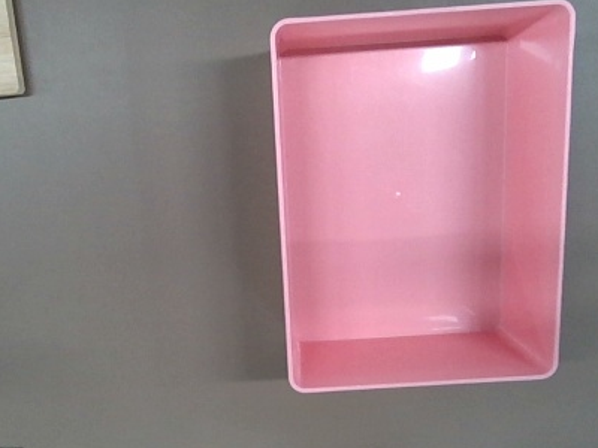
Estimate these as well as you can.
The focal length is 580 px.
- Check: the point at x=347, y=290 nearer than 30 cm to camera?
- nope
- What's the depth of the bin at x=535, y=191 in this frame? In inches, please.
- 21.9 in
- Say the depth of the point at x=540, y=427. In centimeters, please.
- 66.0 cm
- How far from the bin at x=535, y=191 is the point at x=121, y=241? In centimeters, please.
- 40.5 cm
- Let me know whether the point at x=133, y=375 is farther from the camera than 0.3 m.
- yep
